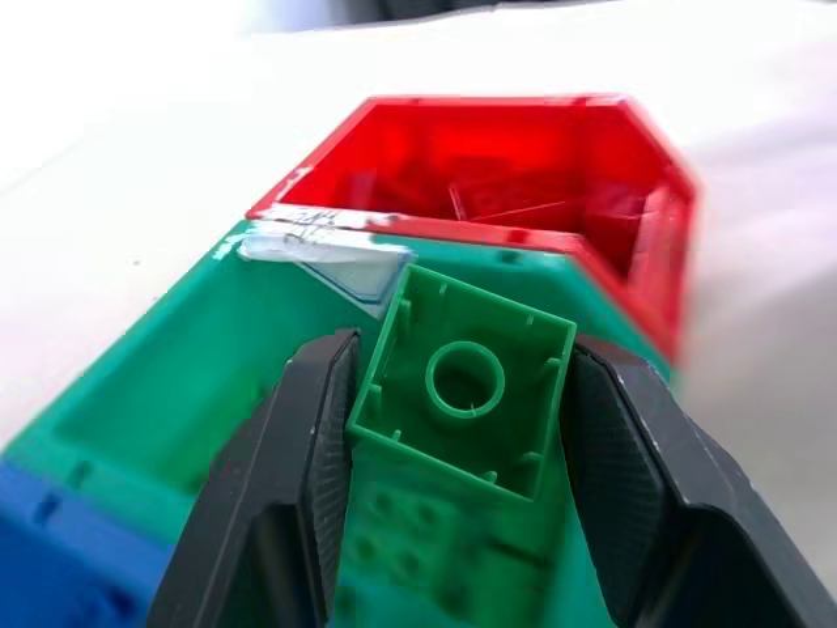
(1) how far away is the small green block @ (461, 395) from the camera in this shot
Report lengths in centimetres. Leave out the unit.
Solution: 9.6
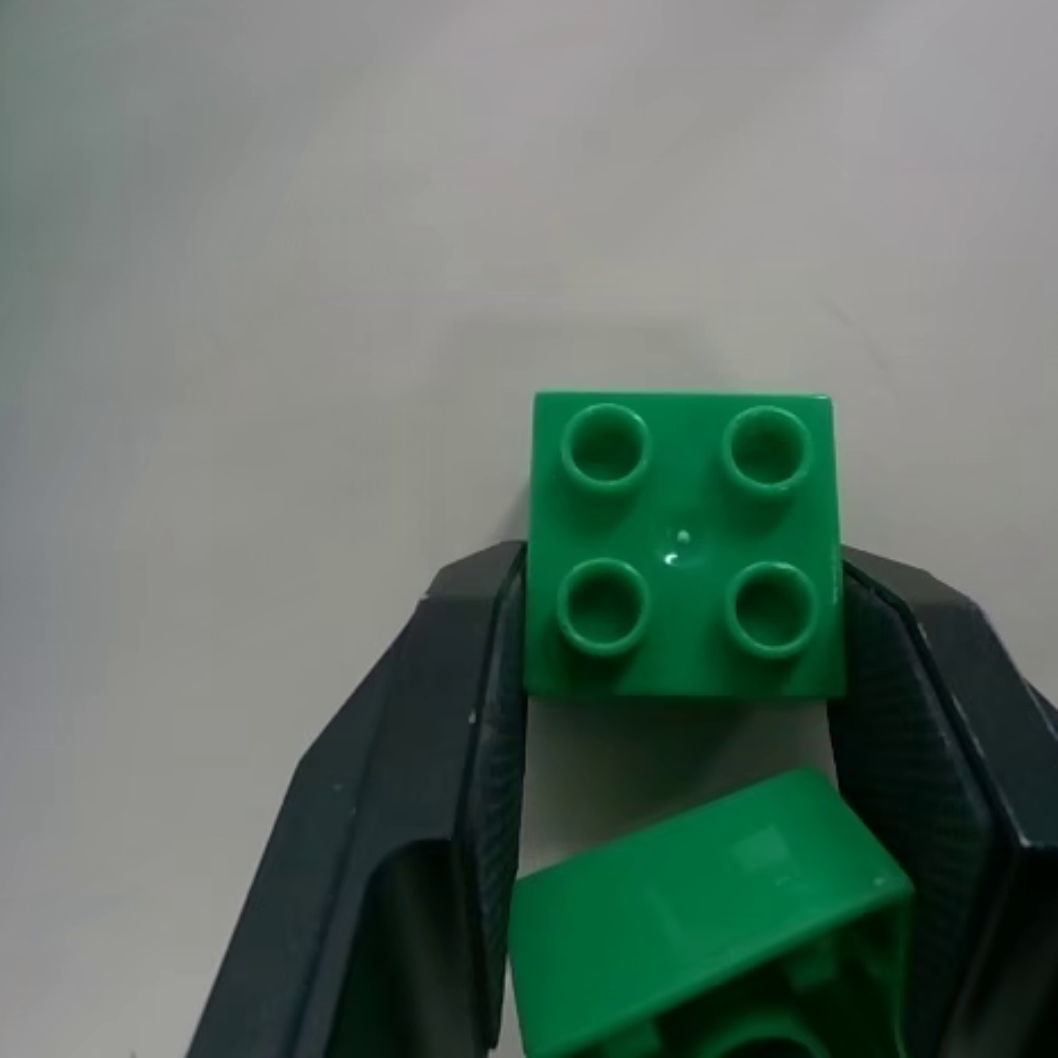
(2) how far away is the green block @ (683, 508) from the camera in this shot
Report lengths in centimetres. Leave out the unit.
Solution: 9.1
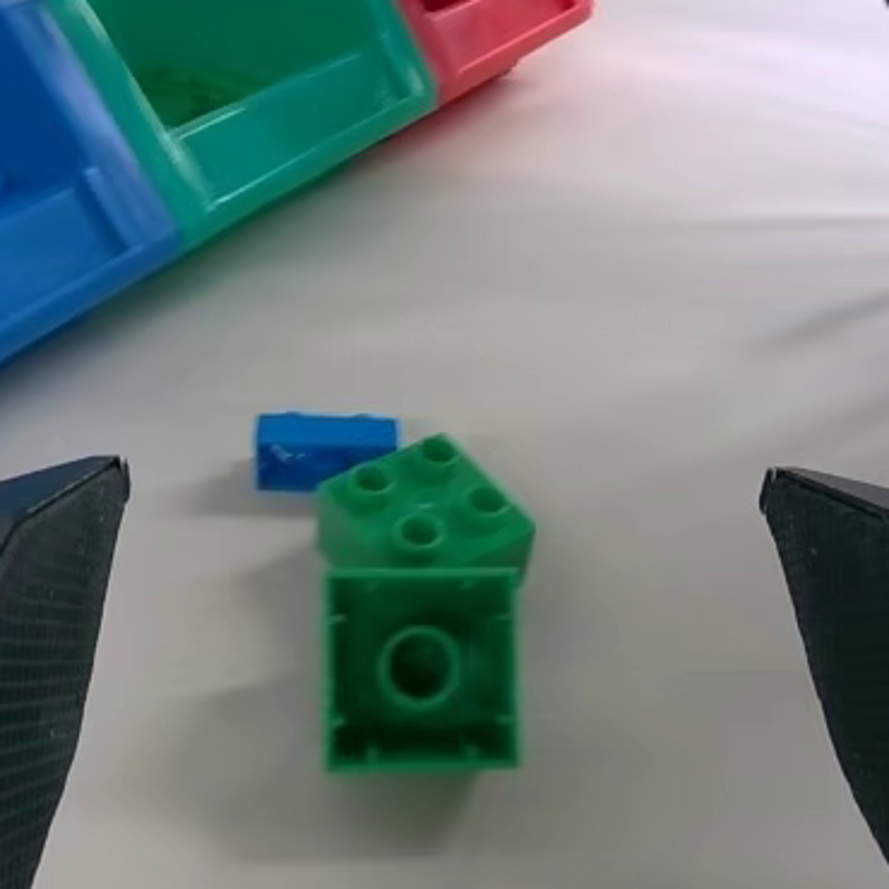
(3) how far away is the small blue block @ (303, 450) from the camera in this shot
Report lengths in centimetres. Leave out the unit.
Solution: 20.8
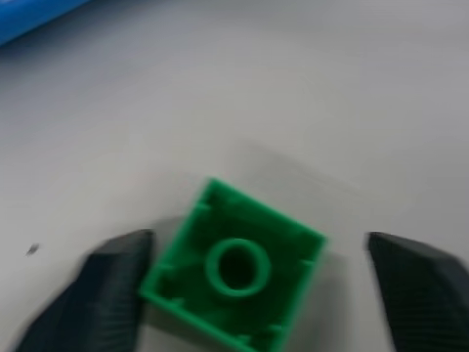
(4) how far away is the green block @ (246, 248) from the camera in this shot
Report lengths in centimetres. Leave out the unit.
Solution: 9.1
